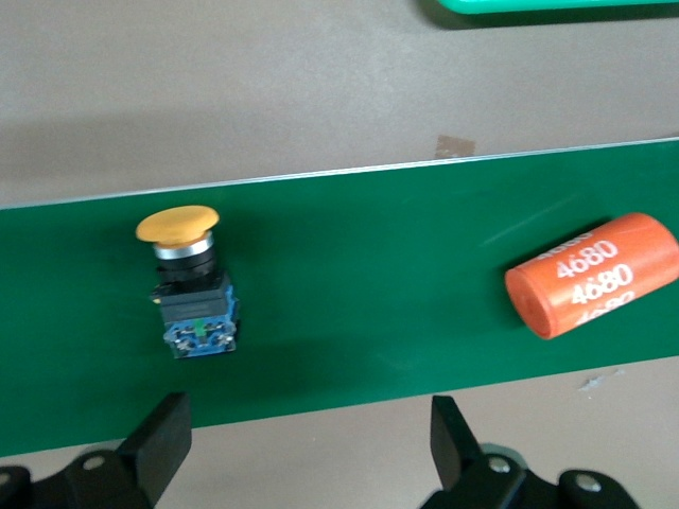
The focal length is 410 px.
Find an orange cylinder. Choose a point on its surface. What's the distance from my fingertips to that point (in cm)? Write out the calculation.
Where the fingertips would meet: pixel (315, 405), depth ≈ 16.4 cm
Orange cylinder: pixel (613, 264), depth ≈ 23.2 cm
Ahead = object depth - fingertip depth = 23.2 - 16.4 = 6.8 cm
Right of the fingertips ≈ 16.6 cm
Down from the fingertips ≈ -5.5 cm
Straight-line distance = √(ahead² + right² + down²) = √(6.8² + 16.6² + (-5.5)²) = 18.8 cm
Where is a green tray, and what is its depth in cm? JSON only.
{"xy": [366, 273], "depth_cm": 24.6}
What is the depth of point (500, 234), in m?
0.249
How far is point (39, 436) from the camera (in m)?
0.252
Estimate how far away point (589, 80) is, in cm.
30.0
